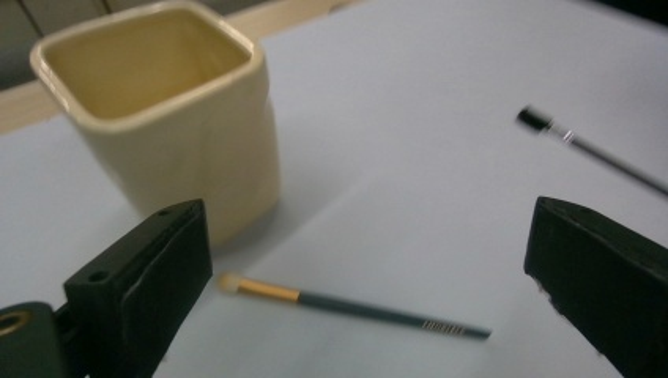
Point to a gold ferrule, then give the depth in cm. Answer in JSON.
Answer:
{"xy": [270, 289], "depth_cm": 19.9}

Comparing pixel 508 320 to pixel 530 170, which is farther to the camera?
pixel 530 170

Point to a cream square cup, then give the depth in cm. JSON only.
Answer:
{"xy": [166, 111], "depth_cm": 12.9}

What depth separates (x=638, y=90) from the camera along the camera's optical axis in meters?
0.342

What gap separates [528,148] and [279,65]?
0.242 meters

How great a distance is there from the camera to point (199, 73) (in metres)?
0.208

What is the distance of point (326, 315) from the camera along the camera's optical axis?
0.194 m

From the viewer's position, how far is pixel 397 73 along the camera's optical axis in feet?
1.124

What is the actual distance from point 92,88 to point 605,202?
0.343 metres

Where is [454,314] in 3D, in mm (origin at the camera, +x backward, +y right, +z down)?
(-199, 70, 73)

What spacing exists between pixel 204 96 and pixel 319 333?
0.135 metres

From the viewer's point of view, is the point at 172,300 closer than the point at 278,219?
Yes

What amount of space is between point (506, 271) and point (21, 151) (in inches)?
14.12

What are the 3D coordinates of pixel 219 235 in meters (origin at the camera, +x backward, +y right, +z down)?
(-0.204, -0.069, 0.028)

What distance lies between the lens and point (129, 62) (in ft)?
0.595

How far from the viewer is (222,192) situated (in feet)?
0.590

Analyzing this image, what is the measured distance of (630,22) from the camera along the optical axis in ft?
1.405

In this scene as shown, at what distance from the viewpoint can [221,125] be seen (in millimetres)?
151

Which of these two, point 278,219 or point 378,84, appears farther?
point 378,84
